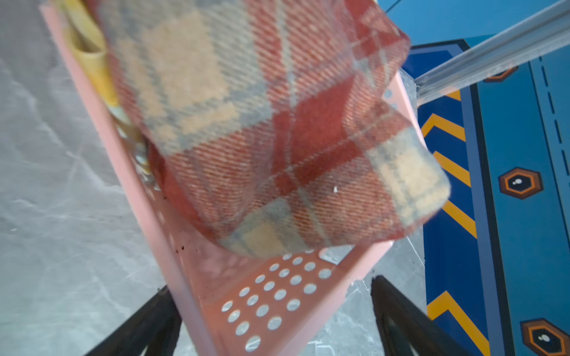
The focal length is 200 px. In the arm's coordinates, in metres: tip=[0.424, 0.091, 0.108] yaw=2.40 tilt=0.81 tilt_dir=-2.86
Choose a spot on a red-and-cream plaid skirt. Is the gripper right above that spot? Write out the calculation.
Red-and-cream plaid skirt: at (278, 129)
Spot straight below the gripper: (224, 254)
Error right in the picture ≈ -0.019 m (as if seen from straight overhead; perspective puts the point's pixel right of the landing spot)
Error up in the picture ≈ 0.057 m
Picture right, in the arm's axes = (cos(yaw), sin(yaw)) = (cos(2.40), sin(2.40)) = (-0.737, 0.675)
Picture up, in the arm's axes = (-sin(yaw), cos(yaw)) = (-0.675, -0.737)
Move = error right × picture right + error up × picture up = -0.019 × (-0.737, 0.675) + 0.057 × (-0.675, -0.737) = (-0.024, -0.055) m
Goal = tip + move = (0.424, 0.091) + (-0.024, -0.055) = (0.400, 0.036) m
Length of the move = √((-0.024)² + (-0.055)²) = 0.060 m
Lined up (within 0.02 m)? 0.060 ≥ 0.02, so no
